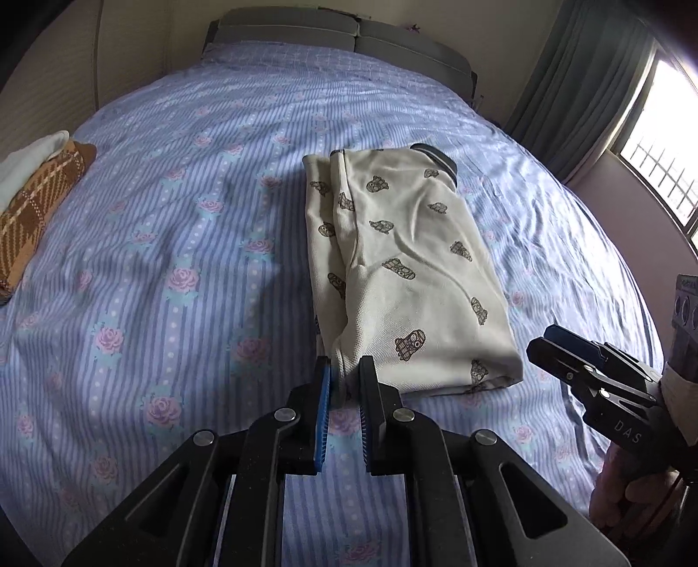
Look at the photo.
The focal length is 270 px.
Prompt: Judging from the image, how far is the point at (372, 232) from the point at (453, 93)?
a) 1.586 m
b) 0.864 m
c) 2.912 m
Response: a

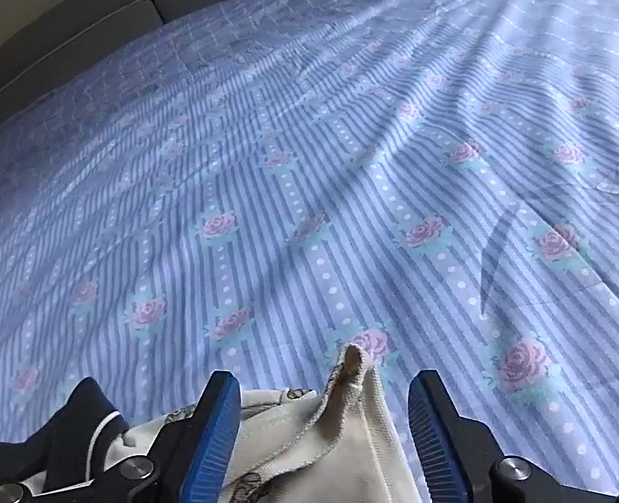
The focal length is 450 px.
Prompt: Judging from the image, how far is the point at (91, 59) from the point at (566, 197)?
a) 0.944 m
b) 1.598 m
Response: b

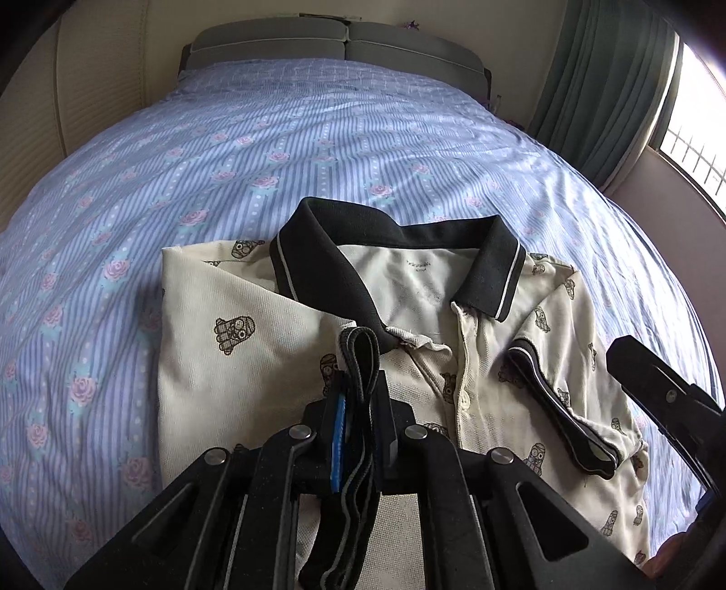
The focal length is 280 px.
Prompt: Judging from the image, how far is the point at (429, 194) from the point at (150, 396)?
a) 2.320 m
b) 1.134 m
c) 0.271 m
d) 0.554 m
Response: c

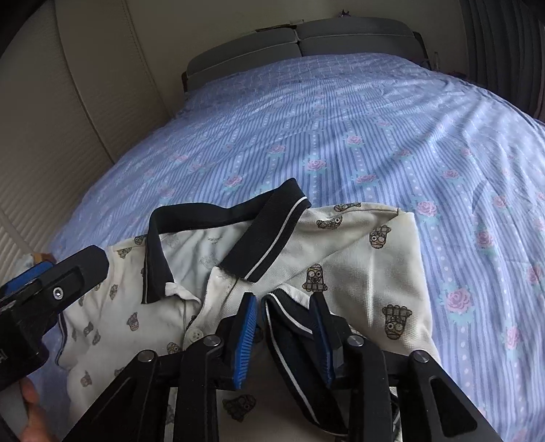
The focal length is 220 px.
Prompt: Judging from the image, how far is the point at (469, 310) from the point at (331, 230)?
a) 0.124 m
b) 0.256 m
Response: a

